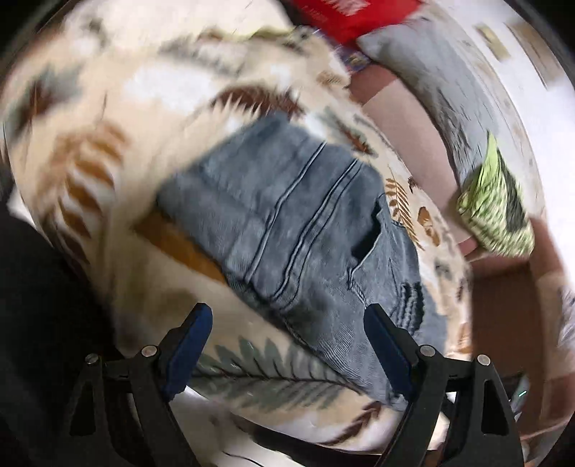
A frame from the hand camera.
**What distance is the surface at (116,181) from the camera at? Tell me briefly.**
In camera coordinates, the surface at (116,181) has a depth of 11 cm.

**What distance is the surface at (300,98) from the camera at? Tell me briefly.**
In camera coordinates, the surface at (300,98) has a depth of 29 cm.

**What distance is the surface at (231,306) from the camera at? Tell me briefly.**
In camera coordinates, the surface at (231,306) has a depth of 14 cm.

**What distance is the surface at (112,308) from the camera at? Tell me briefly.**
In camera coordinates, the surface at (112,308) has a depth of 10 cm.

